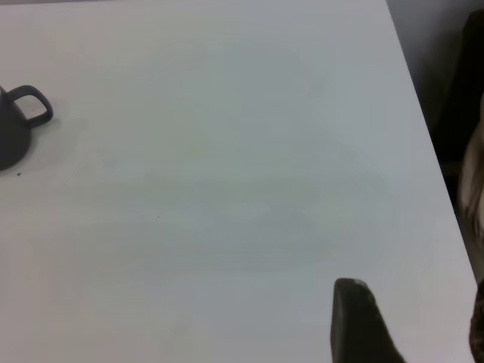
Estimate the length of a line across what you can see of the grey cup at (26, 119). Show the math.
True size ≈ 8.2 cm
Opposite edges: (26, 85), (26, 153)
Apparent size = 153 − 85 = 68 px
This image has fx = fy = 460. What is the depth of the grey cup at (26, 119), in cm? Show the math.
Depth = focal length × true size / apparent size = 460 × 8.2 / 68 = 55.5 cm
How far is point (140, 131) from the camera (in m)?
0.59
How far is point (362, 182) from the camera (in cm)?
54.4
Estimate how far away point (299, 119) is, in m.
0.59
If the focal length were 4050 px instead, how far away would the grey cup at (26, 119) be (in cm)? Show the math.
Depth = focal length × true size / apparent size = 4050 × 8.2 / 68 = 488.4 cm
